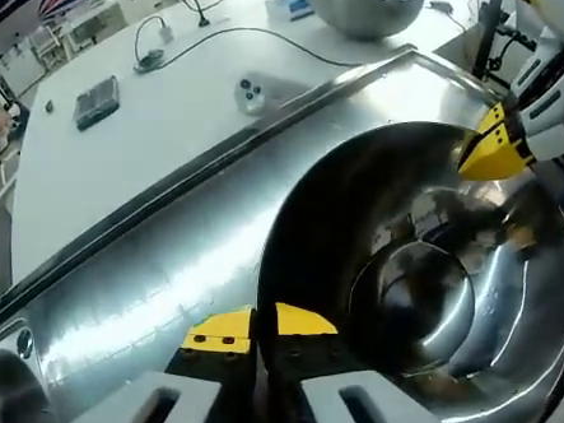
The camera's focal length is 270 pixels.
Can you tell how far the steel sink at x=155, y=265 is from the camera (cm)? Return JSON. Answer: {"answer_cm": 22.1}
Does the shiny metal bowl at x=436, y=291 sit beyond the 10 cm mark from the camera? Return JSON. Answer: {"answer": true}
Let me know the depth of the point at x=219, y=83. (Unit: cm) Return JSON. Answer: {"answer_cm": 44.1}
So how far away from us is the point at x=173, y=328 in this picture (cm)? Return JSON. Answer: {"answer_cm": 19.1}
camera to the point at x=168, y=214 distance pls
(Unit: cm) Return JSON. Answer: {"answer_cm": 24.9}
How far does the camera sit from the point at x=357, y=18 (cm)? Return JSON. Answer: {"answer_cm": 40.4}
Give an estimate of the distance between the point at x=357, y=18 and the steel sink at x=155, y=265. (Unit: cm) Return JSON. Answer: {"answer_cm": 52.5}
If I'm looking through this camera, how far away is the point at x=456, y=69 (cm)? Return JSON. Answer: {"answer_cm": 32.0}
